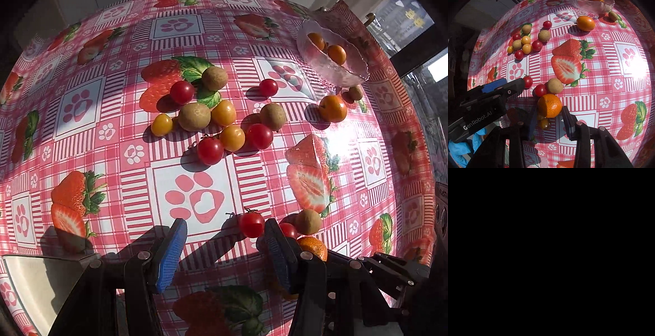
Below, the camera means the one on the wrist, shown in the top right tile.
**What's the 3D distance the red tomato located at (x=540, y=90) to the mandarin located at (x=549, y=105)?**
About 3.4 cm

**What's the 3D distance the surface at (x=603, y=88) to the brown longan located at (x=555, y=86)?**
About 8.0 cm

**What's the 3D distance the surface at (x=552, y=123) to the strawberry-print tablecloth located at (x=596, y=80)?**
About 11.0 cm

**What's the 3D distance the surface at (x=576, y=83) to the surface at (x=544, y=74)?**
About 6.1 cm

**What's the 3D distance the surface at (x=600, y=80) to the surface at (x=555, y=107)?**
About 8.5 cm

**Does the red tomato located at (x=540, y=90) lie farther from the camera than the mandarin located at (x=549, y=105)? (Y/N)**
Y

